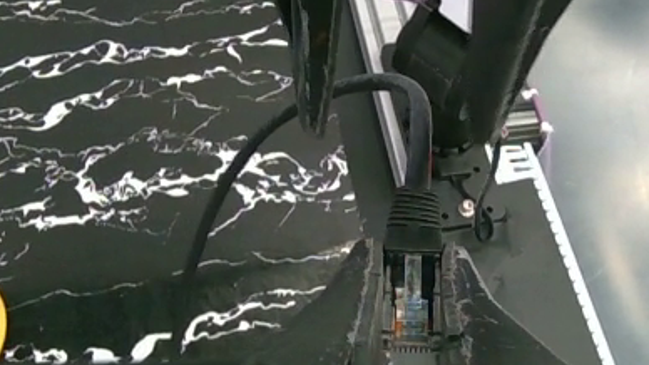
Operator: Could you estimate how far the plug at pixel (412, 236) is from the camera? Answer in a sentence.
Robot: The camera's distance to the plug at pixel (412, 236) comes out to 14.1 centimeters.
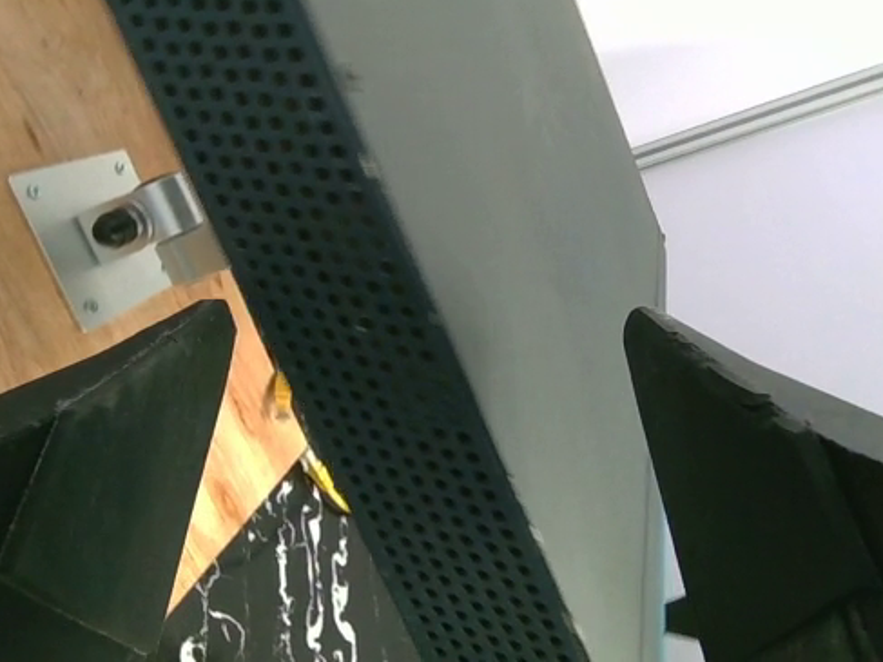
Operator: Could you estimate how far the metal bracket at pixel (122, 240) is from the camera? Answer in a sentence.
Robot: The camera's distance to the metal bracket at pixel (122, 240) comes out to 41.4 centimeters.
